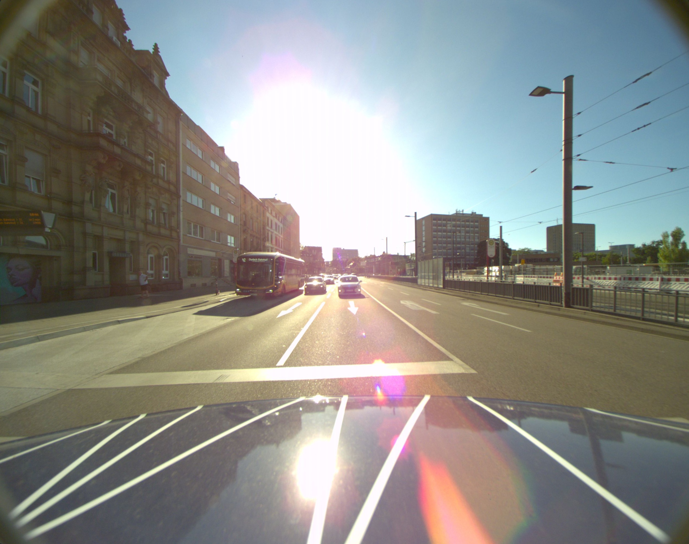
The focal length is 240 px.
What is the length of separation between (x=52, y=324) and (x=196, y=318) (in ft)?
15.1

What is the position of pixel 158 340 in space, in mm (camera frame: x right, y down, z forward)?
(-5123, 1788, 6602)

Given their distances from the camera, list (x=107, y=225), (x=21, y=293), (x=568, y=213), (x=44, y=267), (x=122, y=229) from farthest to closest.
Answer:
(x=122, y=229)
(x=107, y=225)
(x=44, y=267)
(x=21, y=293)
(x=568, y=213)

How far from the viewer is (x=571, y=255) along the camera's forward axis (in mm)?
9120

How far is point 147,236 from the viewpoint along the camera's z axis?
19.4 metres

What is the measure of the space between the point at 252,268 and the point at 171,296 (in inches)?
301

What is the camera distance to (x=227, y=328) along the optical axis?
26.8 feet

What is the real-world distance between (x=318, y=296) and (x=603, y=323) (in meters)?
15.0

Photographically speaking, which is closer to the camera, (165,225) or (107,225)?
(107,225)

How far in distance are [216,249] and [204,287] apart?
553 cm

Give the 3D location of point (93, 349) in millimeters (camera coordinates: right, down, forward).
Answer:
(-5911, 1757, 5665)

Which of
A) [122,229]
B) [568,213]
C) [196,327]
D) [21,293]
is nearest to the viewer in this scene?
[196,327]

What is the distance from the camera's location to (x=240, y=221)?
37.0 metres

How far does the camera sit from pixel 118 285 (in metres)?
17.1

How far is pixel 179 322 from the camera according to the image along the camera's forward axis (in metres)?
8.93

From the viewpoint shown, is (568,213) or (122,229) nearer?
(568,213)

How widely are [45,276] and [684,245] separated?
6823cm

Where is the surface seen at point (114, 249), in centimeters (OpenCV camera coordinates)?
(-1604, -176, 1680)

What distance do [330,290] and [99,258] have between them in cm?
1719

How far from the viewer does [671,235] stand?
35.6m

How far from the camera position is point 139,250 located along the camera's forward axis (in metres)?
18.2

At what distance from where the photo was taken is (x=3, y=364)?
468cm

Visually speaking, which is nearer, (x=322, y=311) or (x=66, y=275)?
(x=322, y=311)
